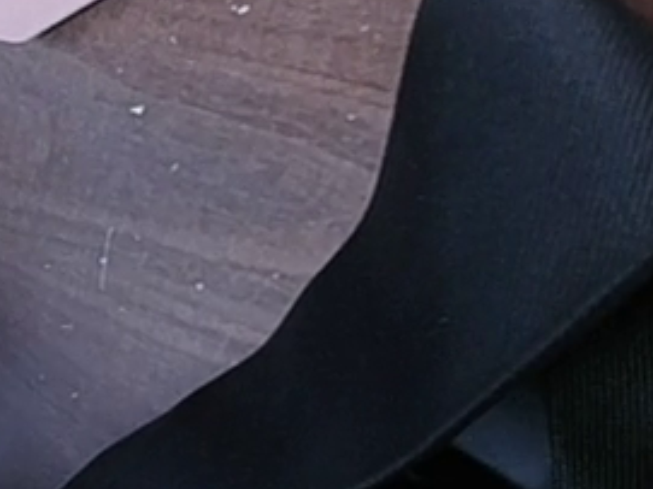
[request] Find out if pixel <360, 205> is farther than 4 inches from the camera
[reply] yes
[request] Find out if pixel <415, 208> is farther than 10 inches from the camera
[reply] no
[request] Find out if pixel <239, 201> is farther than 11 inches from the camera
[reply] no
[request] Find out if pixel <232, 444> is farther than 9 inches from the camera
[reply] no
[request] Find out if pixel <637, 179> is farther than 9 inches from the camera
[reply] no
